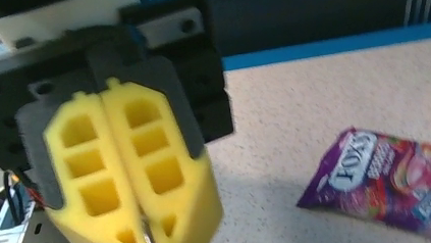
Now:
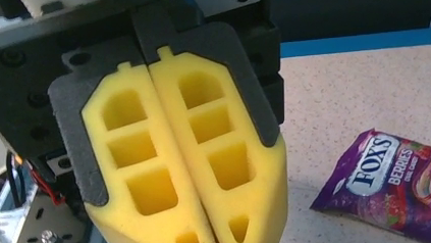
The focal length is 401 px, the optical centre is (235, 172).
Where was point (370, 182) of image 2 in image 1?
[351, 177]
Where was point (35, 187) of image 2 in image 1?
[32, 204]
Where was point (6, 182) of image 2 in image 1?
[5, 201]
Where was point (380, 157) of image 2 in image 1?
[359, 153]
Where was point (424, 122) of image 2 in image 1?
[402, 117]
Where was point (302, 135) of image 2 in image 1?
[286, 137]
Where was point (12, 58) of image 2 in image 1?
moved
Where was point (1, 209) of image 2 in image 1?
[1, 227]
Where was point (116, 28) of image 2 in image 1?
moved
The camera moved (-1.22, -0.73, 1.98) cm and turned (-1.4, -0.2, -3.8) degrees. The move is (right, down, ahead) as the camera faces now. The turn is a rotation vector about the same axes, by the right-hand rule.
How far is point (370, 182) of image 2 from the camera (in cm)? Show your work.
Same point in image 1: (351, 177)
Lens distortion: small
Corrected for the turn = (351, 177) rotated by (1.4, 0.2, 3.8) degrees = (352, 175)
Shift in x = 352 − 370 = -18 px
Pixels from centre = 352 − 235 = 117 px
Depth = (focal length × move right − pixels from centre × move ahead) / shift = (401 × (-1.22) − 117 × 1.98) / (-18) = (-489.22 − 231.66) / (-18) = -720.88 / (-18) = 40.0 cm
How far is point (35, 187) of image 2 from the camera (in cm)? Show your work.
Same point in image 1: (32, 204)
Lens distortion: small
Corrected for the turn = (32, 204) rotated by (1.4, 0.2, 3.8) degrees = (33, 181)
Shift in y = 181 − 187 = -6 px, too small to triangulate
Estimated depth ≈ 45.5 cm
